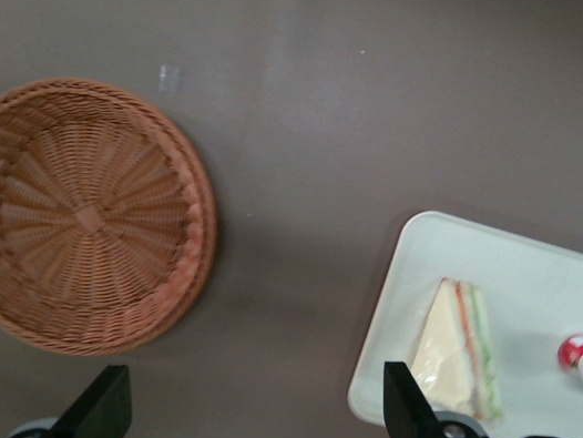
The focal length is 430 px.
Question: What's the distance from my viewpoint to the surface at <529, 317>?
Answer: Depth: 51.0 cm.

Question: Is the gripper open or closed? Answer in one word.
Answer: Open

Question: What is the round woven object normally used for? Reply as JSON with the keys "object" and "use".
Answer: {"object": "wicker basket", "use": "holding or serving items such as bread or fruit"}

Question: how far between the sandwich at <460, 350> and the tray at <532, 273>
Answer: The distance is about 12.4 cm.

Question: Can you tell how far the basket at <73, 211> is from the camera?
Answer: 49.4 cm.

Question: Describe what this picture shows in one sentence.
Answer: A round brown wicker basket sits on a grey surface beside a white tray holding a wedge-shaped sandwich and a partly visible red and white item, with dark gripper fingers at the bottom edge.

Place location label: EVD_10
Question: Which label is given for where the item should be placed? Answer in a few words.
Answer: EVD_10

